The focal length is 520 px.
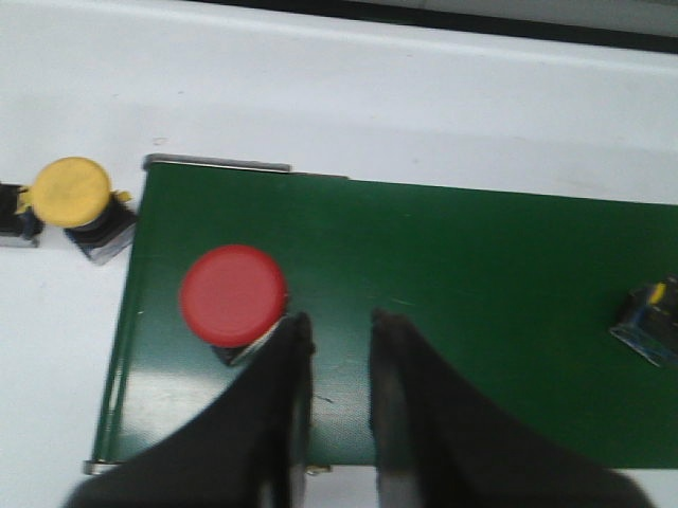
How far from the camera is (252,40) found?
0.39 m

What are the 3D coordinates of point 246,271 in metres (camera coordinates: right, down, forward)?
(-0.040, 0.017, 0.220)

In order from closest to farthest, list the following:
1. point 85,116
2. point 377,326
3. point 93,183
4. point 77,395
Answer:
point 377,326 < point 93,183 < point 77,395 < point 85,116

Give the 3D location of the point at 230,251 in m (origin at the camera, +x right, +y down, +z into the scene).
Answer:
(-0.047, 0.009, 0.223)

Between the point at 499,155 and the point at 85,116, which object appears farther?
the point at 499,155

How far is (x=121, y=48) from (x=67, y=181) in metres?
0.15

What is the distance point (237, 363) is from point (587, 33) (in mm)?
380

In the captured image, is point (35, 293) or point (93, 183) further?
point (35, 293)

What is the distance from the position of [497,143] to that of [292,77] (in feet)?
0.52

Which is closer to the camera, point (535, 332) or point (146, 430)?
point (146, 430)

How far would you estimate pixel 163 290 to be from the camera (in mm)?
259

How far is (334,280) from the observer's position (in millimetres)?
273

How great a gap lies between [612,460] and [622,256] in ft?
0.36

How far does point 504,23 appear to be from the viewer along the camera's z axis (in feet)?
1.38

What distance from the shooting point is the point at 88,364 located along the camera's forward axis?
1.009ft

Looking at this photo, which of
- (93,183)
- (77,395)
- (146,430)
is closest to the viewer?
(146,430)

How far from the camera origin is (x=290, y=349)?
100mm

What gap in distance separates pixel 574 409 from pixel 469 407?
8.86 inches

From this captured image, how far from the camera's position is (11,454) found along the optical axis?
289mm

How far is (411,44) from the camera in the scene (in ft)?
1.33

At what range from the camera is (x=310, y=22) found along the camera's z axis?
399 millimetres

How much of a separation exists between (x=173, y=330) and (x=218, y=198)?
72 millimetres

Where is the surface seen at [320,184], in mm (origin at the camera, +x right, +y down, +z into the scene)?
(-11, -26, 287)
